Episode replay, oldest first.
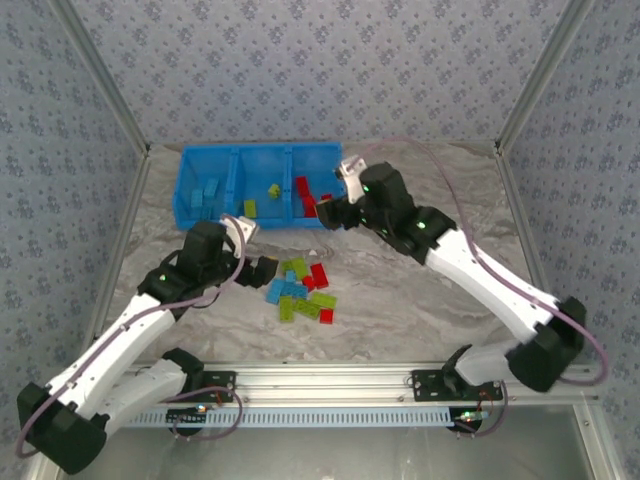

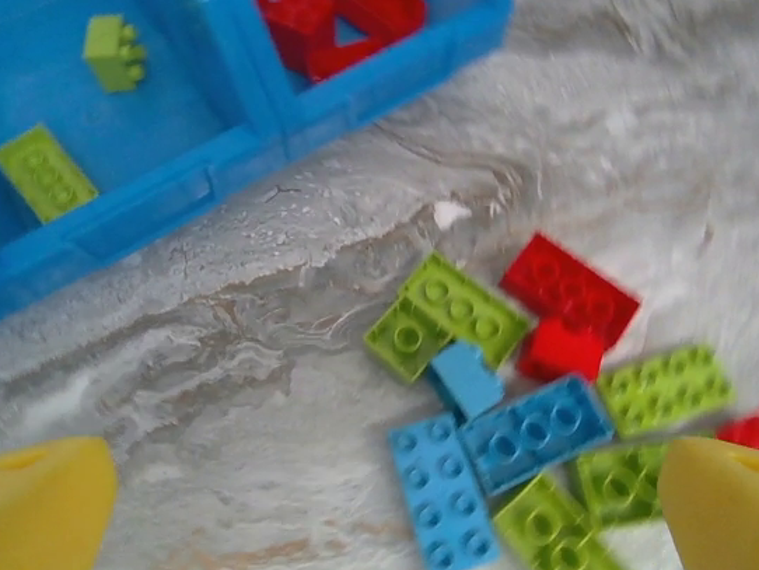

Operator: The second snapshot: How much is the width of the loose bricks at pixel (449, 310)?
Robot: ~0.030 m
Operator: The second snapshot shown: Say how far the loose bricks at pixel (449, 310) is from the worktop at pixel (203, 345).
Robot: ~0.128 m
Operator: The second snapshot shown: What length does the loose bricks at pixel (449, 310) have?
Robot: ~0.065 m
